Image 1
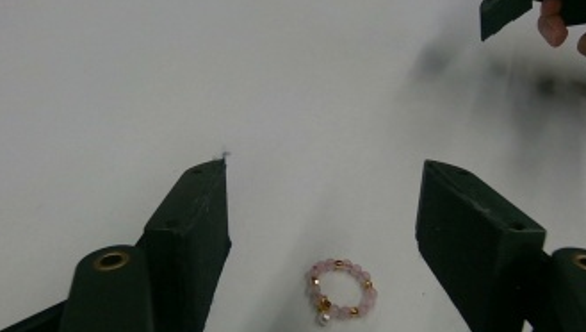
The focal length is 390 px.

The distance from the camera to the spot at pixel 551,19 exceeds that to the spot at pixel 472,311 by 7 inches.
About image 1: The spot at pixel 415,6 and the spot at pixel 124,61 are 11 inches apart.
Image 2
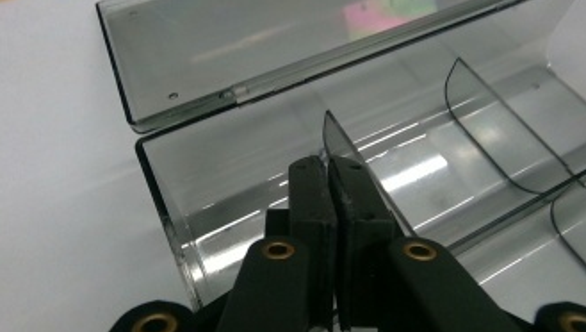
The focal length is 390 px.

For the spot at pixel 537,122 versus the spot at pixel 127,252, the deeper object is the spot at pixel 537,122.
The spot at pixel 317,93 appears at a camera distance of 7 inches.
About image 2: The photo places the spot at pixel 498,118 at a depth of 7 inches.
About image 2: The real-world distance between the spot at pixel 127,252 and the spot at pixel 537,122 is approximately 7 inches.
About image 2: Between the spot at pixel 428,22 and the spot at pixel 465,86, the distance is 2 inches.
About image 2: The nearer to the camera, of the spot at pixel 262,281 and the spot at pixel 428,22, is the spot at pixel 262,281.
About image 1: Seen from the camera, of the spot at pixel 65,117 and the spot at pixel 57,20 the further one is the spot at pixel 57,20.
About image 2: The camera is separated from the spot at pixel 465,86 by 7 inches.
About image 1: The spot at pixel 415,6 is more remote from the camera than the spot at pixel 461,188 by 11 inches.
